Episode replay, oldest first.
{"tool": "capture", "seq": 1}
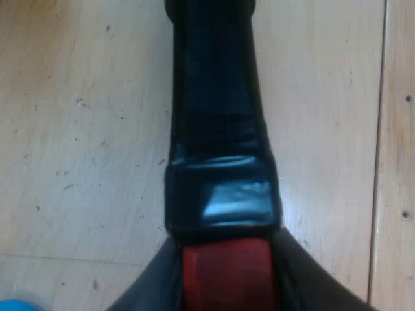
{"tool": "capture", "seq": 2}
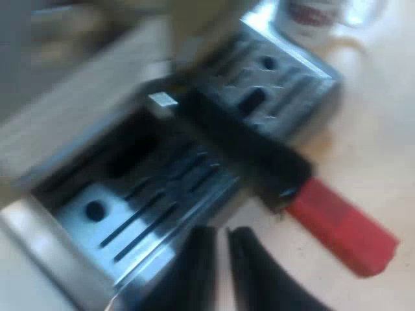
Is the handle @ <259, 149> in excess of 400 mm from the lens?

No.

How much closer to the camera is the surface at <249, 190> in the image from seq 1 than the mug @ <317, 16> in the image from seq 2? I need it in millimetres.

345 mm.

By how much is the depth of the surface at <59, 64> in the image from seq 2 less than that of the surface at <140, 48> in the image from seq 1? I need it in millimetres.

147 mm.

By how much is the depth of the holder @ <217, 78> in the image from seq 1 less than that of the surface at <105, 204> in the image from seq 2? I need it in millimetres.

209 mm.

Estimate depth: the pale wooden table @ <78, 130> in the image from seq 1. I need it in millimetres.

243 mm.

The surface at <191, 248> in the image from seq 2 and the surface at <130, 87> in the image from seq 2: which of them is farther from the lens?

The surface at <130, 87> in the image from seq 2.

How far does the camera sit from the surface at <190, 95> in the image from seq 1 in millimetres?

104 mm.

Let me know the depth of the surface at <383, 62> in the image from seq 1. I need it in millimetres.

245 mm.

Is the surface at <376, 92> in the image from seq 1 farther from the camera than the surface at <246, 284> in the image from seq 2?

Yes.

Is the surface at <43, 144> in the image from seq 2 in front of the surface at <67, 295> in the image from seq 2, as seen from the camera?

Yes.

